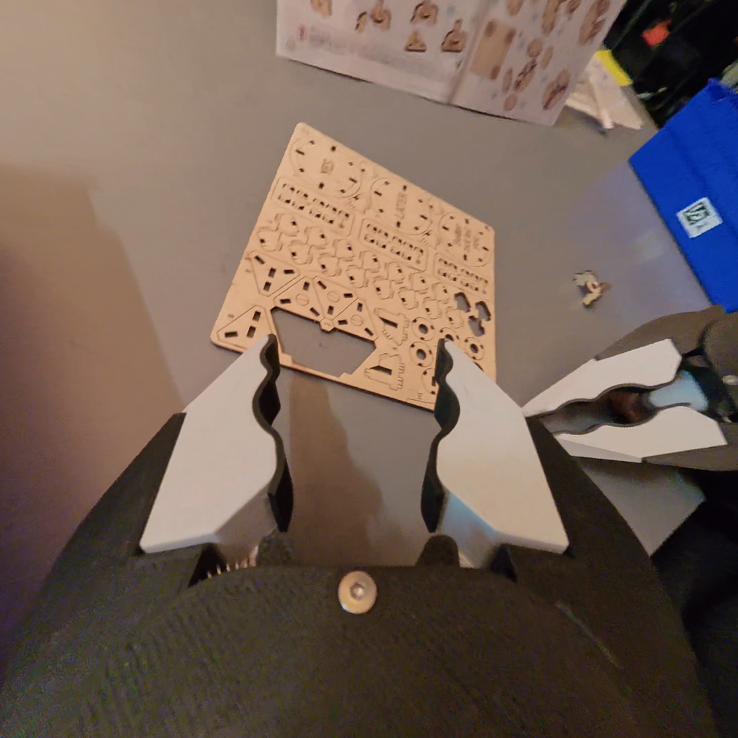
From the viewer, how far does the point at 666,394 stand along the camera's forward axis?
21.6 cm

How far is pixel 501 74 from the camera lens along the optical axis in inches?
13.36

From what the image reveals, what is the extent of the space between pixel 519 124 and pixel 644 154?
0.791ft

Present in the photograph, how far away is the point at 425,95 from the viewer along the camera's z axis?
0.32 metres

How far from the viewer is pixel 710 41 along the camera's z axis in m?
1.65

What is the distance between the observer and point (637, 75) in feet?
5.80

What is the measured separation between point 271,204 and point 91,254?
3.96 inches

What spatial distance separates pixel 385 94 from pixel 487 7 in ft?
0.37

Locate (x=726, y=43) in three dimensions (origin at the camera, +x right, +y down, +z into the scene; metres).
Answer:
(1.798, -1.641, 1.681)

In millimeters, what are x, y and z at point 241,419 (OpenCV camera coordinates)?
(-35, 14, 88)

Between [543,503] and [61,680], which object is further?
[543,503]

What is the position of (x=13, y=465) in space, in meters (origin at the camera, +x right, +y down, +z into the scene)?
(-0.133, 0.036, 0.118)

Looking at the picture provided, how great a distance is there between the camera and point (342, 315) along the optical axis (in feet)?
0.65

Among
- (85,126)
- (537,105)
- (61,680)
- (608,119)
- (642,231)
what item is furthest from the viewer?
(608,119)

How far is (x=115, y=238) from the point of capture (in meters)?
0.16

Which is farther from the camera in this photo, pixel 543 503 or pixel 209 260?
pixel 209 260

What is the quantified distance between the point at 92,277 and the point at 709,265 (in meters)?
0.66

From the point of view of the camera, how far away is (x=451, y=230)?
0.889 feet

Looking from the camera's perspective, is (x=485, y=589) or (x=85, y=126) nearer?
(x=485, y=589)

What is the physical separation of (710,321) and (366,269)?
210mm

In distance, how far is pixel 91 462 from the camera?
0.13 meters

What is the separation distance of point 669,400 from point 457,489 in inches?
9.01

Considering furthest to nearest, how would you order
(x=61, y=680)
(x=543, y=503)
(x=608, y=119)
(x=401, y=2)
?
(x=608, y=119), (x=401, y=2), (x=543, y=503), (x=61, y=680)
